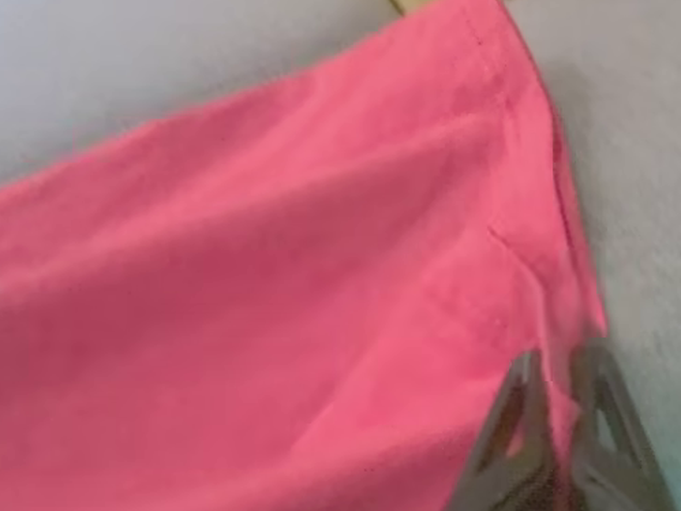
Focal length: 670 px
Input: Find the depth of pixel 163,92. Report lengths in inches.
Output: Approximately 22.7 inches.
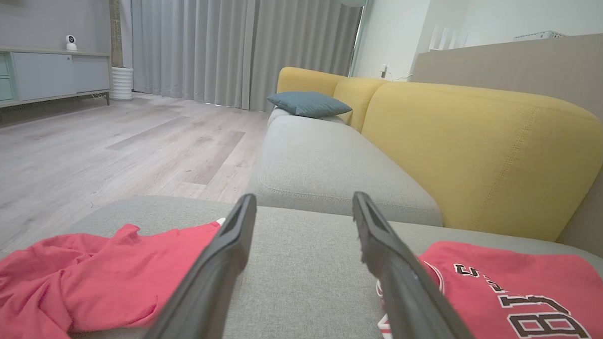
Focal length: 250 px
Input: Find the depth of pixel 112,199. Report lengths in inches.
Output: Approximately 40.0 inches.
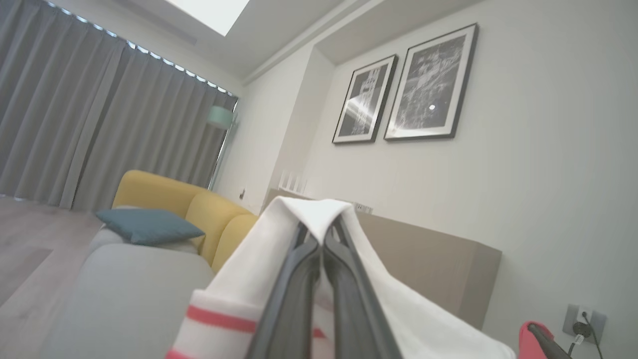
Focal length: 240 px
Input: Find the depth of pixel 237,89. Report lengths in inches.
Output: Approximately 141.4 inches.
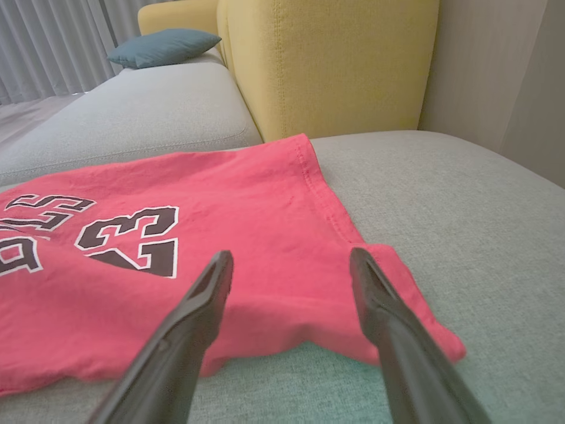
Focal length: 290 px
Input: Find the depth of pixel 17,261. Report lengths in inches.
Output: Approximately 6.7 inches.
